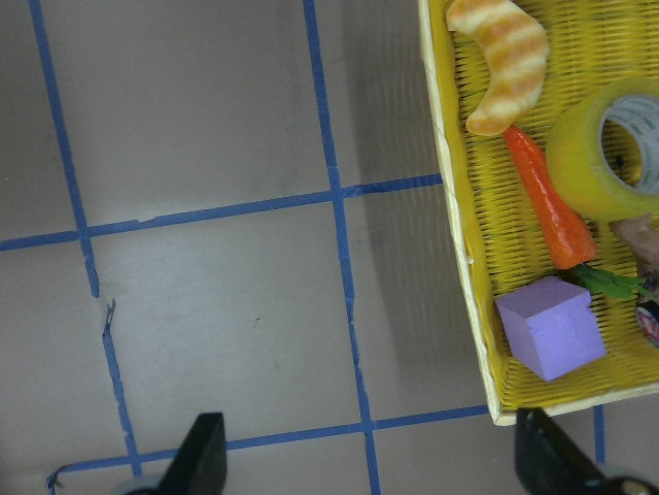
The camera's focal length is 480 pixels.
(1) Is the spot at column 636, row 101 farther from the camera than the spot at column 10, row 238, or is it the other way around?
Solution: Probably the spot at column 10, row 238.
(2) Is the spot at column 108, row 394 farther from the camera than the spot at column 590, row 282, or is it the other way around?
Solution: Probably the spot at column 108, row 394.
(3) Report the depth value at the spot at column 482, row 255.
Solution: I'd say 42.8 cm.
(4) Depth of the spot at column 14, row 158 from the viewer?
Solution: About 43.5 cm from the camera.
(5) From the camera, how far is the spot at column 277, row 107?
Solution: Its depth is about 43.0 cm.
(6) how far is it the spot at column 636, row 101 to the spot at column 14, row 158
Solution: I get 53.9 cm.
